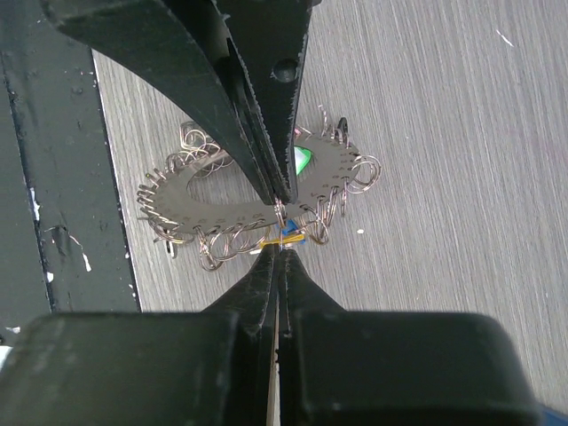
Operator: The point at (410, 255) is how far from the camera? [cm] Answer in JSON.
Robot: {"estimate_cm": 31.1}
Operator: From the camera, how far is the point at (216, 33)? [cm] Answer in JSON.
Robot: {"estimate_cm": 8.3}
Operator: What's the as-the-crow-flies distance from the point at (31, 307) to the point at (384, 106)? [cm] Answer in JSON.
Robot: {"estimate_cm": 32.6}
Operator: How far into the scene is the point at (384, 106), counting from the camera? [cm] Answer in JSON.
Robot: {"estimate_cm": 30.9}
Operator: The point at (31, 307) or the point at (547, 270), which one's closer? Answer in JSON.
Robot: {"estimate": "point at (31, 307)"}
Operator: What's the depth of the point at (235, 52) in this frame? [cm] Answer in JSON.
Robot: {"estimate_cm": 8.7}
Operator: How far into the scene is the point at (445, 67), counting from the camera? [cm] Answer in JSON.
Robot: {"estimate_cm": 32.1}
